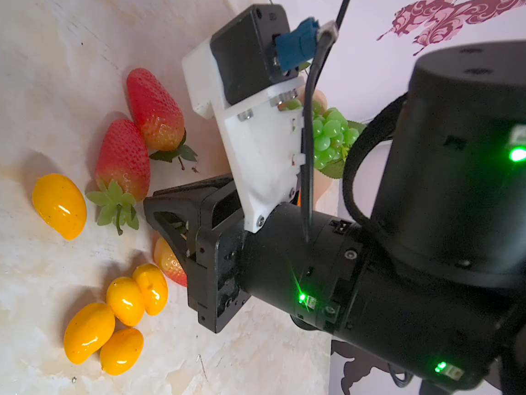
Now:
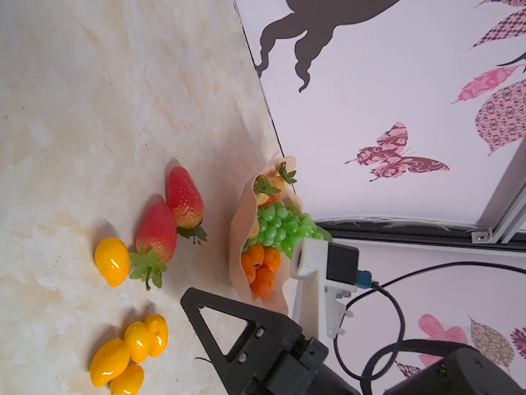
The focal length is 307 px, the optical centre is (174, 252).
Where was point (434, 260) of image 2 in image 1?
hidden
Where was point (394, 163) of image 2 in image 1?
[445, 19]
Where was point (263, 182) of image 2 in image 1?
hidden
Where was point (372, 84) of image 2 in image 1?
out of view
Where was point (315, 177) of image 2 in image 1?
[342, 70]
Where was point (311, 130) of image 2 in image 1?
[326, 4]
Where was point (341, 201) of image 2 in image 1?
[379, 93]
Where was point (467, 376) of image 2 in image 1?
moved
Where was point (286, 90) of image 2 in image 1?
out of view
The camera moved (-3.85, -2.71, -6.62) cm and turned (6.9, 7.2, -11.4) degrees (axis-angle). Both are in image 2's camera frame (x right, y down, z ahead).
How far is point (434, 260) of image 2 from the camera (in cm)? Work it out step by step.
In image 1: hidden, so can't triangulate
Estimated depth ≈ 81.2 cm
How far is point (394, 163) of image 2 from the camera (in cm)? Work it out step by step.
In image 1: (445, 19)
Lens distortion: small, but non-square pixels can throw off triangulation
Estimated depth ≈ 67.6 cm
